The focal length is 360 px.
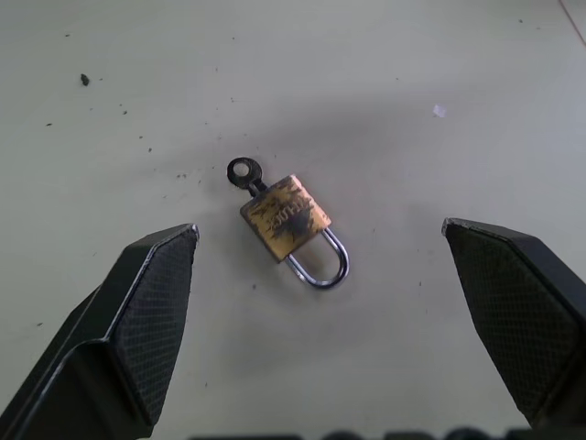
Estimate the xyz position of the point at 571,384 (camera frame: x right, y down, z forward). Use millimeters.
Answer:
(48, 28, 60)

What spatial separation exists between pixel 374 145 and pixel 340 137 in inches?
0.52

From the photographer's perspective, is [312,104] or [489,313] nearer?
[489,313]

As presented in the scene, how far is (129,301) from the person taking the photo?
0.210 ft

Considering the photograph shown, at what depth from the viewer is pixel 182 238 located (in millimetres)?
89

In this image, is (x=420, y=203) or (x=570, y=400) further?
(x=420, y=203)

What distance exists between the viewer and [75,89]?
0.134m

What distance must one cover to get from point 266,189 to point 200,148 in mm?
32

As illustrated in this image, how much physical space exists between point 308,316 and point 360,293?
0.71 inches

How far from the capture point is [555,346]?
0.201 ft

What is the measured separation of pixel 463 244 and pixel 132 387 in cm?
8.3

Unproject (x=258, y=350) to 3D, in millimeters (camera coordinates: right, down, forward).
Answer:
(-9, 38, 104)

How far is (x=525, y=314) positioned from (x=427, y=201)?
0.063 metres

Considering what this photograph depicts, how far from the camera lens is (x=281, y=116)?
0.439 feet

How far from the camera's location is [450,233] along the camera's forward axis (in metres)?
0.099

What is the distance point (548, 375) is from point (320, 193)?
3.14 inches

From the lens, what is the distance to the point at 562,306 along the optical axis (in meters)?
0.060

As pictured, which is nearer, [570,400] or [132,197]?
[570,400]

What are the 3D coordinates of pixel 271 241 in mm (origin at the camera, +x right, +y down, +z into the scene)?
(-5, 7, 108)

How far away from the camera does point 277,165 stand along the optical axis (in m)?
0.127

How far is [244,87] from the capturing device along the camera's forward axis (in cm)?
13.7
